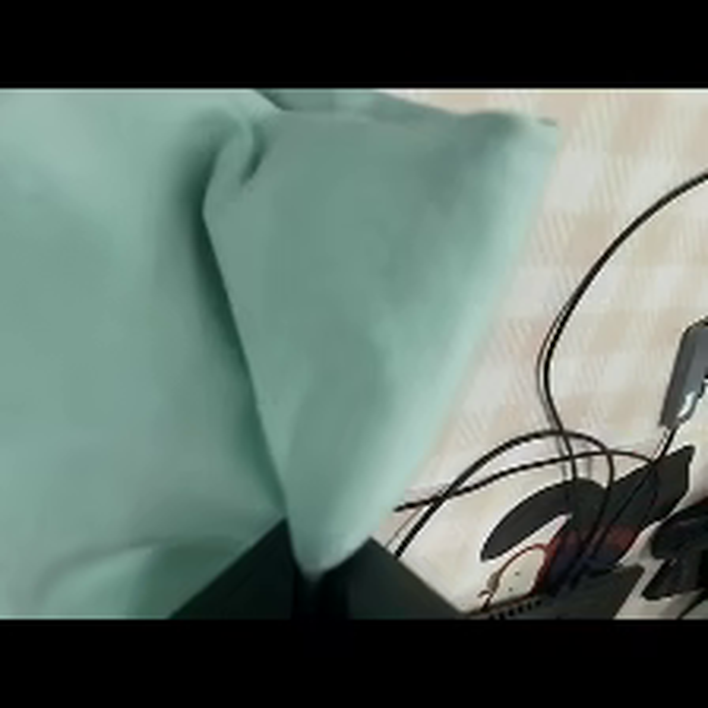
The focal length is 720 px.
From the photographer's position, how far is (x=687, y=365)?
2.126 feet

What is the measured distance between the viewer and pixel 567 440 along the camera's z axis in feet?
2.05

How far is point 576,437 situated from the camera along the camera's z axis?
0.63 meters
